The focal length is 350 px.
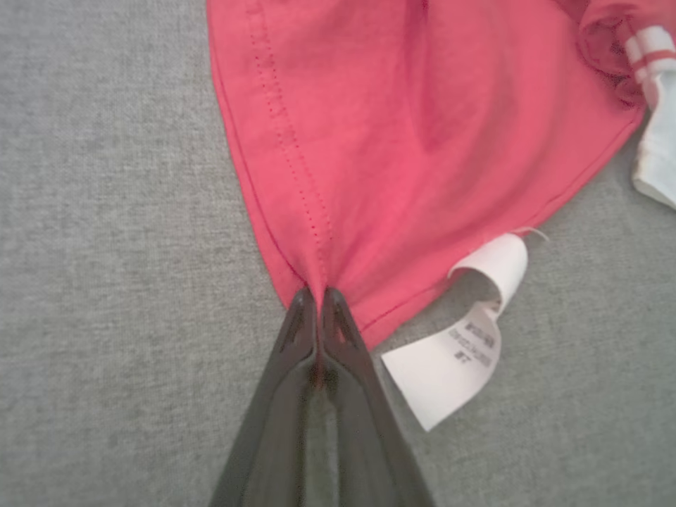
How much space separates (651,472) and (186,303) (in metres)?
0.169

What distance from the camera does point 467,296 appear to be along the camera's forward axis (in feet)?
0.371

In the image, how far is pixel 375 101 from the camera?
120 millimetres

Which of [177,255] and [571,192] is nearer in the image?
[177,255]

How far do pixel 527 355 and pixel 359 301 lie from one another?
59 millimetres

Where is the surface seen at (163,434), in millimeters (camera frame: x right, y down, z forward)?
(-42, 44, 78)

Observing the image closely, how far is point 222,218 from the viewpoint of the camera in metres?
0.096

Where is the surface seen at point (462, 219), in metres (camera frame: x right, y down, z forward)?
(0.041, -0.011, 0.116)

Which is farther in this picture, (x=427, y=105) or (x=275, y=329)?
(x=427, y=105)

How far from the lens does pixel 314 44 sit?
0.385 feet

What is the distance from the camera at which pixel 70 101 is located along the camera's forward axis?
0.095m

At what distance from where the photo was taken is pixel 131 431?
3.02 inches

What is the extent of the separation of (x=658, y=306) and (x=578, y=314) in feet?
0.140

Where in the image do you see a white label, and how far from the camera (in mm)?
(452,366), 102 mm

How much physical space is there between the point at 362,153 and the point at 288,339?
0.213 ft

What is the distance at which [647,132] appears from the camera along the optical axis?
14.2 cm

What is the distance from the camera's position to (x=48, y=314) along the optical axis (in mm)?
78
